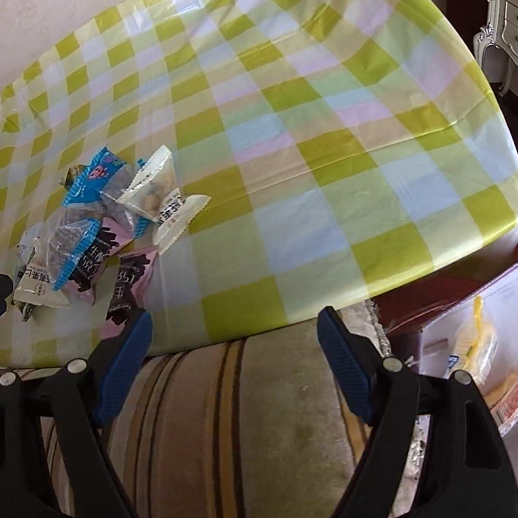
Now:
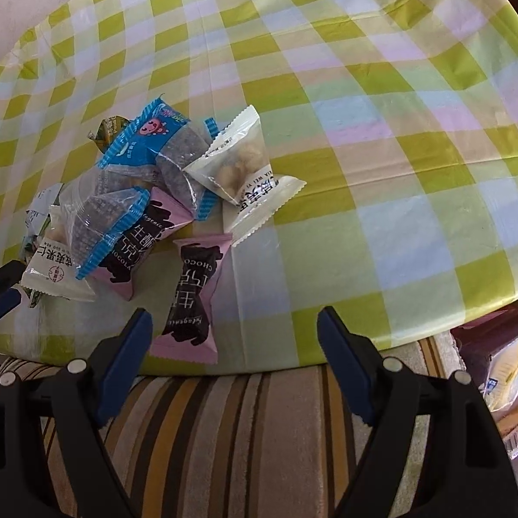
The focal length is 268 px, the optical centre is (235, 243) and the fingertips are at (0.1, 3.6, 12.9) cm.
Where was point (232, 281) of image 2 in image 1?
[160, 281]
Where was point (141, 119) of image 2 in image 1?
[91, 166]
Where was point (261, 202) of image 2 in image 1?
[177, 218]
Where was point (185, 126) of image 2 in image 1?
[121, 168]
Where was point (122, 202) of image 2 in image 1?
[79, 229]
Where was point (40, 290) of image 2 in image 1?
[27, 302]
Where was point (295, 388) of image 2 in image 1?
[204, 360]
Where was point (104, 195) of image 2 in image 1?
[66, 225]
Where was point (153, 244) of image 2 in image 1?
[105, 259]
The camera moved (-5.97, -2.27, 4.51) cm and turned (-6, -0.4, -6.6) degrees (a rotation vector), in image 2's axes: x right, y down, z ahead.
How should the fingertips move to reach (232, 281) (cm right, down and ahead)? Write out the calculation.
In image 1: (160, 281)
Lens distortion: small
Corrected for the turn = (160, 281) rotated by (6, 0.4, 6.6) degrees = (160, 244)
Parallax in x = 160 − 232 = -72 px
Pixels from centre = 160 − 235 = -75 px
Depth = (focal length × move right − pixels from centre × move ahead) ÷ parallax = (268 × (-5.97) − (-75) × 4.51) ÷ (-72) = (-1599.96 − (-338.25)) ÷ (-72) = -1261.71 ÷ (-72) = 17.5 cm
Right of the camera = (x − centre x) × depth ÷ focal length = (232 − 235) × 17.5 ÷ 268 = -0.2 cm
Down from the camera = (y − centre y) × depth ÷ focal length = (281 − 243) × 17.5 ÷ 268 = 2.5 cm
From the fingertips = (right, down, depth) − fingertips = (-0.2, 2.5, 17.5) − (0.1, 3.6, 12.9) = (-0.3, -1.1, 4.6) cm
Would the fingertips close on that exact spot? no
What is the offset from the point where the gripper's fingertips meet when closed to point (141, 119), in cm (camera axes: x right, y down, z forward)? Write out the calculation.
In image 1: (91, 166)
Lens distortion: too large to triangulate
Estimated depth ≈ 17.1 cm
Right of the camera ≈ -6.8 cm
Down from the camera ≈ -9.0 cm
From the fingertips = (right, down, depth) − fingertips = (-6.8, -9.0, 17.1) − (0.1, 3.6, 12.9) = (-6.9, -12.6, 4.2) cm
Would the fingertips close on that exact spot? no
